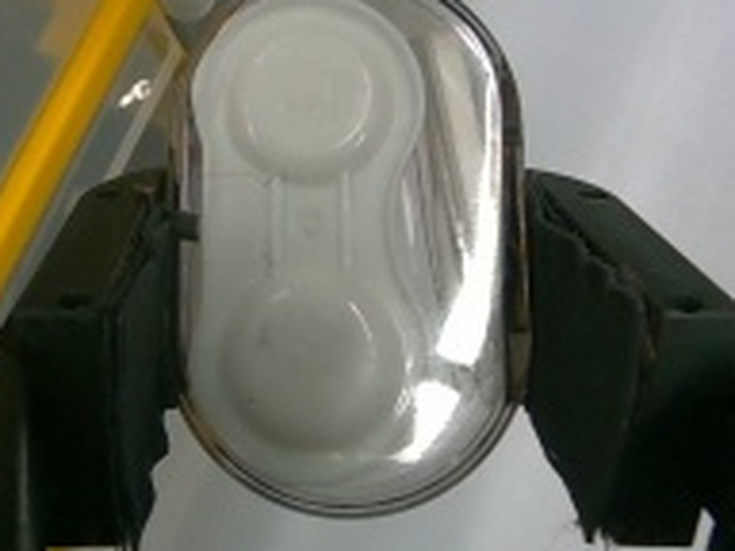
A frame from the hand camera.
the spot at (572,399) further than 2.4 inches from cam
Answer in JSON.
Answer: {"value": true}
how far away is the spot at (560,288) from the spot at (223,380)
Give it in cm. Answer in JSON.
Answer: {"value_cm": 4}
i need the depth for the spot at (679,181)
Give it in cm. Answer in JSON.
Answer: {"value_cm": 31}
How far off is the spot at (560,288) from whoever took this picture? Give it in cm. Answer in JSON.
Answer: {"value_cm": 9}
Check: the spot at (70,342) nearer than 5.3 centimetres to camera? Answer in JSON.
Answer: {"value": false}
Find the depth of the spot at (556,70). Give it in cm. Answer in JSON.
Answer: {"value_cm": 32}
